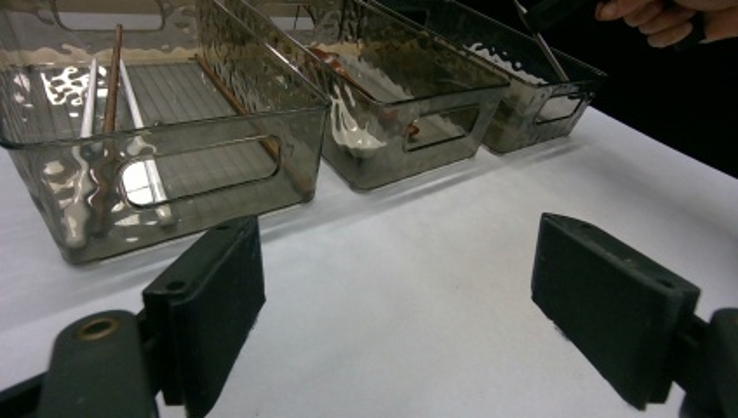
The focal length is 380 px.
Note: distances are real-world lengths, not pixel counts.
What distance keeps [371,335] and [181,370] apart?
14.7cm

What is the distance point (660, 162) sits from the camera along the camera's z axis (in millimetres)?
460

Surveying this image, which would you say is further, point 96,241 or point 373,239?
point 373,239

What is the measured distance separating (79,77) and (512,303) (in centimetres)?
40.7

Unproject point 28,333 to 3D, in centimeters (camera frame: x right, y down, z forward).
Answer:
(-15.2, 5.6, 16.8)

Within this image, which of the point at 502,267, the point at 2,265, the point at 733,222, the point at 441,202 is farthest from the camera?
the point at 733,222

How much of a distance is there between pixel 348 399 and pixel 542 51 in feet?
1.523

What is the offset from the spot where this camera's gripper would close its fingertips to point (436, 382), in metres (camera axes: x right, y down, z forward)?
(0.024, 0.080, 0.077)

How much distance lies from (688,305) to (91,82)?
1.371ft

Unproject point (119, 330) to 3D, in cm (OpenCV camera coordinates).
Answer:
(-4.0, 1.9, 6.0)

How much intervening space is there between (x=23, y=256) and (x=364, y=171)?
0.666ft

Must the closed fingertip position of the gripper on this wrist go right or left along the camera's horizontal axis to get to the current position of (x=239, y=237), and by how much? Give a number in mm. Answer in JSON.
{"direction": "left", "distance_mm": 39}

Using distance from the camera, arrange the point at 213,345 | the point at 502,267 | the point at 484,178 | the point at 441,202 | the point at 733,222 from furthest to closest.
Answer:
the point at 733,222
the point at 484,178
the point at 441,202
the point at 502,267
the point at 213,345

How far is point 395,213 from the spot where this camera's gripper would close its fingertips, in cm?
17.2

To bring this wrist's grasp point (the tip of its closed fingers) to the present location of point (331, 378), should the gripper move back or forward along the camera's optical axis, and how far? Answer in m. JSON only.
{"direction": "forward", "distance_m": 0.068}

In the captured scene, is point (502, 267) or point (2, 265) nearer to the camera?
point (2, 265)

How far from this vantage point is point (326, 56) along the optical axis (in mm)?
460

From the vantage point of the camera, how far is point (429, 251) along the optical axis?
0.858 ft

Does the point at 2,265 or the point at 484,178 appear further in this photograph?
the point at 484,178

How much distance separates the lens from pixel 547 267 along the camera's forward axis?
0.313 ft

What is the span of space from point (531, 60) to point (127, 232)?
0.482 m

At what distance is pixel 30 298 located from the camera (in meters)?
0.180

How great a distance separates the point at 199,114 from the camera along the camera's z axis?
328 mm

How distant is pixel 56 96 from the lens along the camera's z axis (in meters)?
0.308

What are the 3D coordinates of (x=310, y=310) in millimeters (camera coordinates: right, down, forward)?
(-32, 56, 207)

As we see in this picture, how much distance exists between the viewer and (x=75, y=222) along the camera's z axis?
0.179 meters

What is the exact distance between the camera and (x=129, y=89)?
12.79 inches
